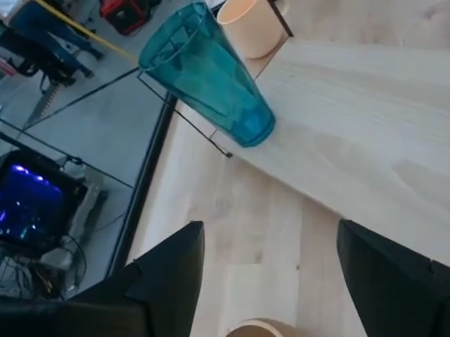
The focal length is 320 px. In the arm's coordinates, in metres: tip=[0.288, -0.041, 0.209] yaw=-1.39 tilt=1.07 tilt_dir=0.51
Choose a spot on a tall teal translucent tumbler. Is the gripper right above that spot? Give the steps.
Tall teal translucent tumbler: at (188, 58)
Where the gripper would land: (380, 328)
Offset right in the picture ~ -0.087 m
Offset up in the picture ~ 0.213 m
Picture right, in the arm's axes = (cos(yaw), sin(yaw)) = (cos(-1.39), sin(-1.39)) = (0.180, -0.984)
Picture up, in the arm's axes = (-sin(yaw), cos(yaw)) = (0.984, 0.180)
Move = offset right * picture right + offset up * picture up = -0.087 * (0.180, -0.984) + 0.213 * (0.984, 0.180) = (0.194, 0.124) m
New position = tip + move = (0.288, -0.041) + (0.194, 0.124) = (0.482, 0.083) m
Length of the move = sqrt(0.194**2 + 0.124**2) = 0.230 m
Lined up (within 0.02 m)? 0.230 >= 0.02, so no
